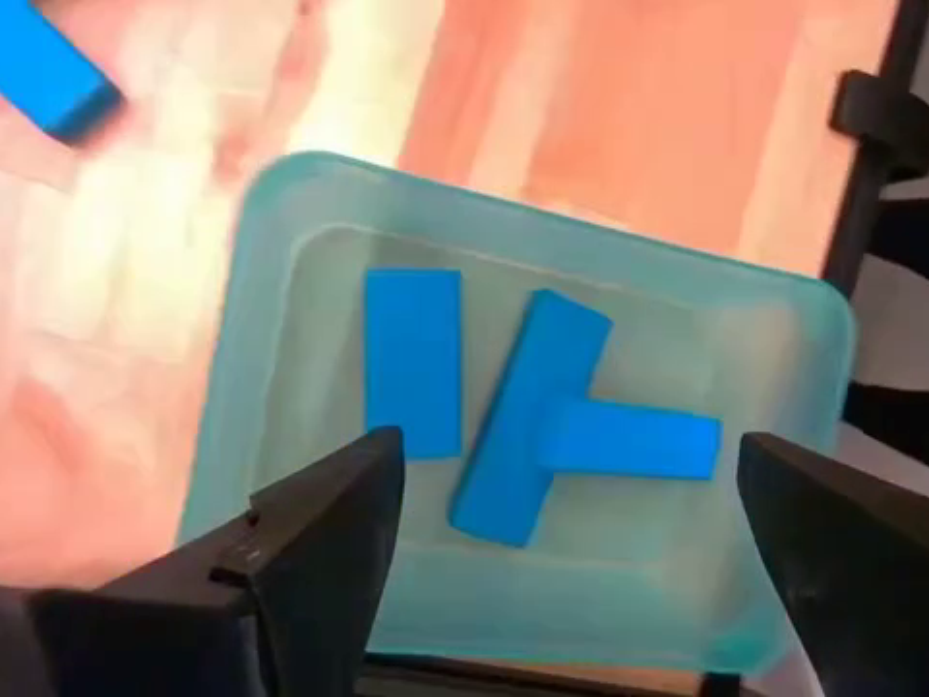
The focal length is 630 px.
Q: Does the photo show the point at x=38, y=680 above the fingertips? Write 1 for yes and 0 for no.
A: 0
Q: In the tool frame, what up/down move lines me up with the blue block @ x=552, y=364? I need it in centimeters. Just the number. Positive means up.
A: -2.6
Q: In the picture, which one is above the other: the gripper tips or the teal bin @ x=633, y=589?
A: the gripper tips
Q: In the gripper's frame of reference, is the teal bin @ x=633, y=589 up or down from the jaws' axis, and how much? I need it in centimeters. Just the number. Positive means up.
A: -12.2
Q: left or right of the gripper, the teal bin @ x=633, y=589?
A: right
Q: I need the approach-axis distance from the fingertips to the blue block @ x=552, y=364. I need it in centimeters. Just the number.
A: 11.7
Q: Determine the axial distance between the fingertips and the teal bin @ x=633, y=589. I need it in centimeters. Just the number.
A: 11.1
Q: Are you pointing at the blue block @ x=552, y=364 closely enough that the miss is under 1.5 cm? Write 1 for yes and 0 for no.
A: 0
